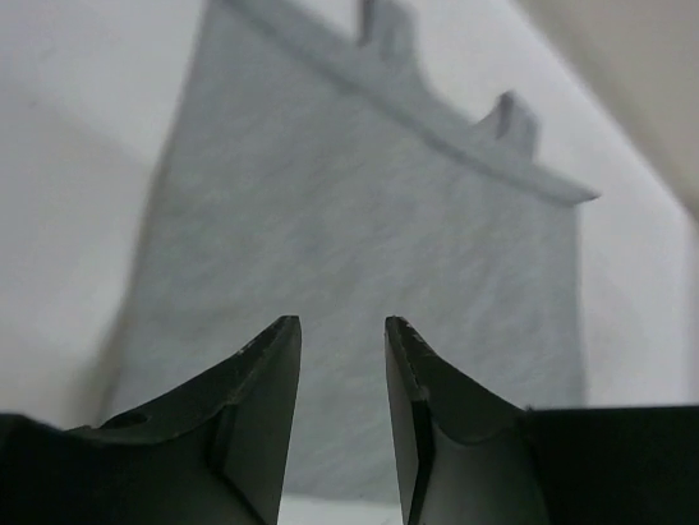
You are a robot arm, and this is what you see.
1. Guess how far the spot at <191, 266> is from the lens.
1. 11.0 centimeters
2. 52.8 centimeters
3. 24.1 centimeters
3
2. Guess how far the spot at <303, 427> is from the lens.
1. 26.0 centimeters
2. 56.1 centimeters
1
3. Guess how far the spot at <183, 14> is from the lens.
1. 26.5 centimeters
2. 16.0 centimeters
1
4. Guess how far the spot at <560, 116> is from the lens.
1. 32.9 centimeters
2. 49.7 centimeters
2
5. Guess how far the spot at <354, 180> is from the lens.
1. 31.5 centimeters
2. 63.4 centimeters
1
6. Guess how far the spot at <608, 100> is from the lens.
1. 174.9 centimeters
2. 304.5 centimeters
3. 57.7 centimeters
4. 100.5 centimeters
3
